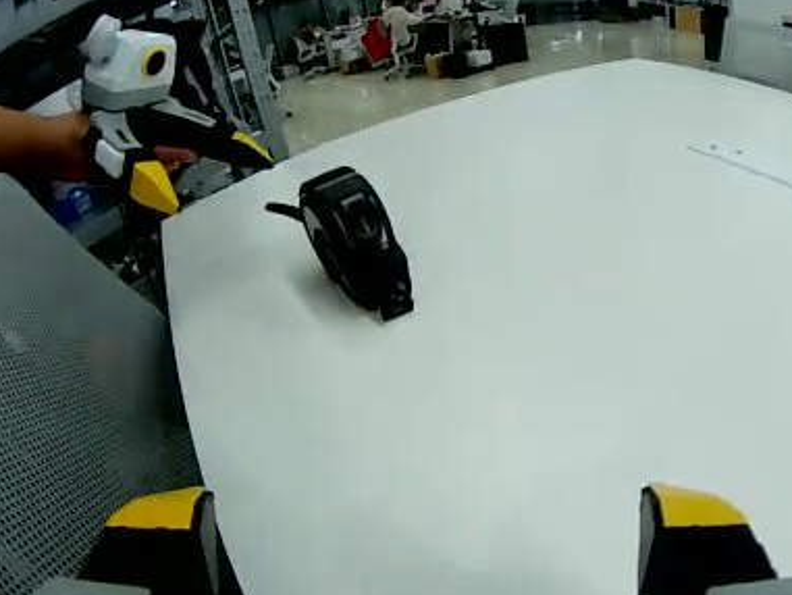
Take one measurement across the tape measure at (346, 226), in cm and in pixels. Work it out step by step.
Real span ≈ 10.9 cm
Edges: (306, 182), (412, 300)
Span in pixels = √((412 − 306)² + (300 − 182)²) = 159 px
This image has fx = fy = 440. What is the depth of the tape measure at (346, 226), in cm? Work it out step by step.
Depth = focal length × real span ÷ span in pixels = 440 × 10.9 ÷ 159 = 30.2 cm
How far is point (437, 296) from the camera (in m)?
0.30
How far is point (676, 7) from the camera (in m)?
4.25
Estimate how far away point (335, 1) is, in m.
5.11
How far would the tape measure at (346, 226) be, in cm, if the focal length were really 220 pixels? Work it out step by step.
Depth = focal length × real span ÷ span in pixels = 220 × 10.9 ÷ 159 = 15.1 cm
